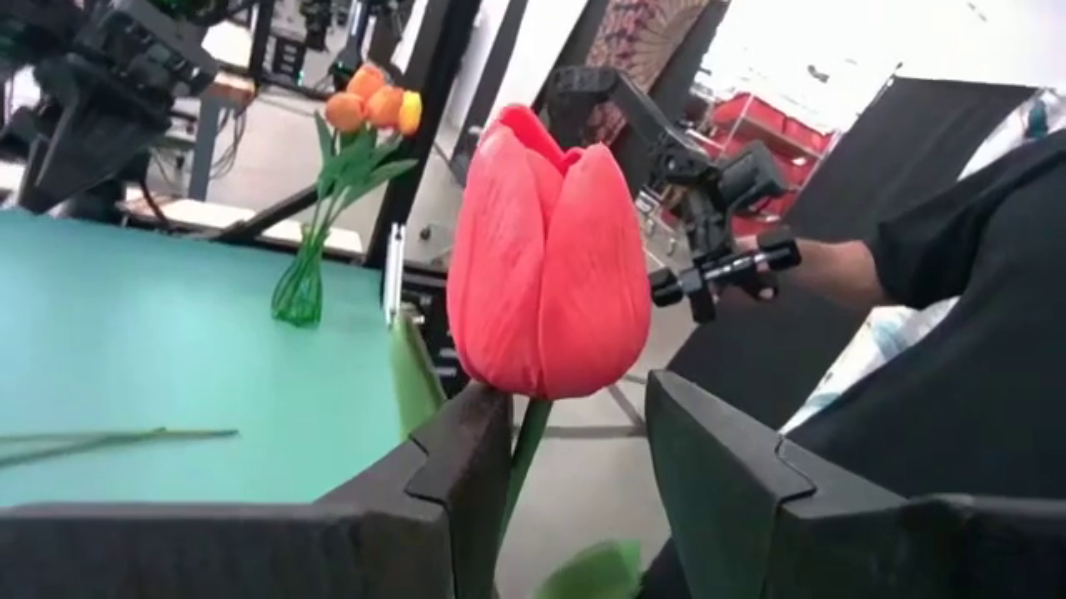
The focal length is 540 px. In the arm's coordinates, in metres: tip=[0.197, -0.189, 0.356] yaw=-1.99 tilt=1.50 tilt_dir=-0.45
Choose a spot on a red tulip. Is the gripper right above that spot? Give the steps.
Red tulip: at (548, 250)
Where the gripper would land: (586, 398)
Offset right in the image ≈ -0.021 m
Offset up in the image ≈ 0.000 m
Image right, in the arm's axes = (cos(yaw), sin(yaw)) = (cos(-1.99), sin(-1.99)) = (-0.407, -0.913)
Image up, in the arm's axes = (-sin(yaw), cos(yaw)) = (0.913, -0.407)
Move = offset right × image right + offset up × image up = -0.021 × (-0.407, -0.913) + 0.000 × (0.913, -0.407) = (0.009, 0.019) m
Target = tip + move = (0.197, -0.189) + (0.009, 0.019) = (0.206, -0.170) m
Distance to move = √(0.009² + 0.019²) = 0.021 m
Lined up (within 0.02 m)? 0.021 ≥ 0.02, so no
